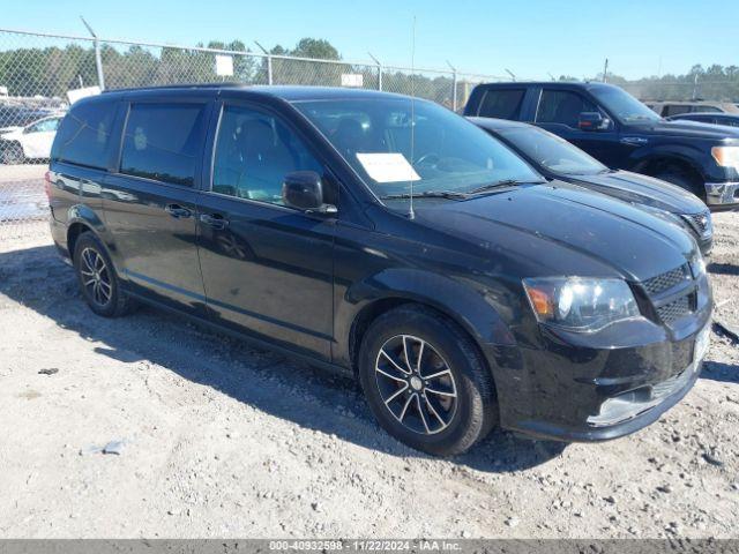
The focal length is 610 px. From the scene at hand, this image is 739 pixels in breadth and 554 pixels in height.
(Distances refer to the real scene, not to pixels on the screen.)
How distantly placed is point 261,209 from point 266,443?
135 centimetres

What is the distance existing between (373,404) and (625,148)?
6.19m

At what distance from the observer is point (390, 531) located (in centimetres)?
267

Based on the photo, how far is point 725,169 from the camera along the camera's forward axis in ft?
24.0

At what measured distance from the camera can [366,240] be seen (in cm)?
319

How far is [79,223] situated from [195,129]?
1.85m

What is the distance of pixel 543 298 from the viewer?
2695mm

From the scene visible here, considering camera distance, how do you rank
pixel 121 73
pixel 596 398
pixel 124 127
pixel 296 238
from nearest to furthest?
pixel 596 398
pixel 296 238
pixel 124 127
pixel 121 73

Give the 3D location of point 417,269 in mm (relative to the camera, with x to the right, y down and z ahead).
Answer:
(234, -37, 3000)

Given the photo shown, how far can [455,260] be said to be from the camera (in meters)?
2.90

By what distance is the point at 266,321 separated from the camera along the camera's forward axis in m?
3.80

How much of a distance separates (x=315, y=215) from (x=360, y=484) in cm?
143

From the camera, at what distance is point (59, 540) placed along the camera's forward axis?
8.67 ft

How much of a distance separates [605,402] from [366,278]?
4.20 feet

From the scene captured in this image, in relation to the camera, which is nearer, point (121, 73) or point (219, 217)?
point (219, 217)

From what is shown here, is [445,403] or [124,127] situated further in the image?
[124,127]

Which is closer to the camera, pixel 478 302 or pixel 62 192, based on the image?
pixel 478 302

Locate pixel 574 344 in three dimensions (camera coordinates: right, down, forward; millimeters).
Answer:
(885, 292, 2650)

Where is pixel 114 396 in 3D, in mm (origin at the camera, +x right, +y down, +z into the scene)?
(-1616, 759, 3895)

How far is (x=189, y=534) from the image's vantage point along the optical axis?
2.67 meters

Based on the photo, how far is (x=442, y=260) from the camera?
2.93 meters

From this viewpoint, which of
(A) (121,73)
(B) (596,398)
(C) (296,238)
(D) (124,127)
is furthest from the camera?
(A) (121,73)

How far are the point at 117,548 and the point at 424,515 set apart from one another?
4.36 feet
